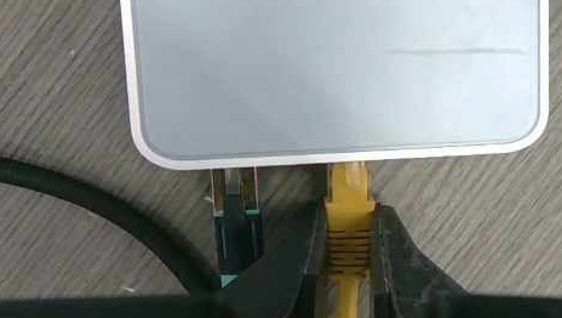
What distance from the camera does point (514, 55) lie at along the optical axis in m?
0.120

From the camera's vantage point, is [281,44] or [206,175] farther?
[206,175]

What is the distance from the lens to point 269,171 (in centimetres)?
15.1

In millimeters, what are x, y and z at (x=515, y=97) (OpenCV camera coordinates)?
(58, -15, 122)

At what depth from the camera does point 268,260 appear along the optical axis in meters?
0.102

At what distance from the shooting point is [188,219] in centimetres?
15.3

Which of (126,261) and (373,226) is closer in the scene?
(373,226)

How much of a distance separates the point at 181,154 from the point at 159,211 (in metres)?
0.031

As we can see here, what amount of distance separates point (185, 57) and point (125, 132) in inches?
1.46

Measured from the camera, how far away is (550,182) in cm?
14.9

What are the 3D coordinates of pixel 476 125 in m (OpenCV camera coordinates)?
(0.048, -0.008, 0.124)

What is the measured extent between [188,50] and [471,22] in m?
0.067

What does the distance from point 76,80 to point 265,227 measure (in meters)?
0.065

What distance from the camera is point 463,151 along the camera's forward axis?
0.126 m

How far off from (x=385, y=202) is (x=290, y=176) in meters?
0.029

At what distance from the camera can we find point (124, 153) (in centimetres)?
15.2

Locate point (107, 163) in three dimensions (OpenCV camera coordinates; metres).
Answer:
(-0.047, 0.001, 0.152)

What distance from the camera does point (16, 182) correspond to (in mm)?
149

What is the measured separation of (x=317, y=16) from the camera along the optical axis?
12.2 centimetres

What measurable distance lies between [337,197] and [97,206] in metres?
0.065

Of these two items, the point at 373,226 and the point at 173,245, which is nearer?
the point at 373,226
